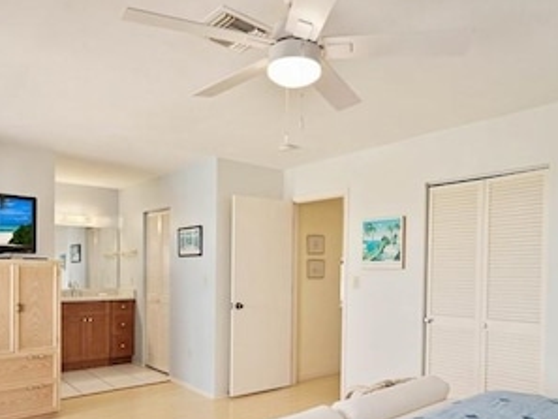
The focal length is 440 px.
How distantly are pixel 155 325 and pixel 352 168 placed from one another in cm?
311

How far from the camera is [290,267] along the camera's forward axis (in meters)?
4.73

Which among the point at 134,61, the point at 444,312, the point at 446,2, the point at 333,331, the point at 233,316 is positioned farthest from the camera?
the point at 333,331

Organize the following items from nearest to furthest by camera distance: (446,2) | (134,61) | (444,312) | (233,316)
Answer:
(446,2), (134,61), (444,312), (233,316)

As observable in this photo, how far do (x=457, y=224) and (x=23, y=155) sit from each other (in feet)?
12.3

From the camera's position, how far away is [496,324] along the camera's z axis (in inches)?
122

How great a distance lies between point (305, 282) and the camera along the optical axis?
506cm

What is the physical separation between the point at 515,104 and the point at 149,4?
2339 millimetres

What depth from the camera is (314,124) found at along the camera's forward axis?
3450mm

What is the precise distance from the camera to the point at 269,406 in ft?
12.8

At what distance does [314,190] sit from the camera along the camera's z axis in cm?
459

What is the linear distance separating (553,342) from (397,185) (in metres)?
1.69

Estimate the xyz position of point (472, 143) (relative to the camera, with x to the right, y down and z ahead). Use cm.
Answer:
(144, -45, 340)

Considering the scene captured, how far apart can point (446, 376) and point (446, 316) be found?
1.54 feet

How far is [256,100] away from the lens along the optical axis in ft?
9.76

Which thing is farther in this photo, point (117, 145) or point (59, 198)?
point (59, 198)

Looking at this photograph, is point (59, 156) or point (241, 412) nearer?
point (241, 412)

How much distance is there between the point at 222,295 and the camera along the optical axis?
14.4ft

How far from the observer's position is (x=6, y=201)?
153 inches

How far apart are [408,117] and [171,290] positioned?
3.20 metres

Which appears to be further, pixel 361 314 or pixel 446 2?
pixel 361 314

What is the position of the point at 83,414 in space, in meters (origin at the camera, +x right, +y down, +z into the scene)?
(-1.68, 1.78, 3.57)

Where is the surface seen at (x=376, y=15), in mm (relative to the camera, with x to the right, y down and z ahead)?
(412, -786, 2005)
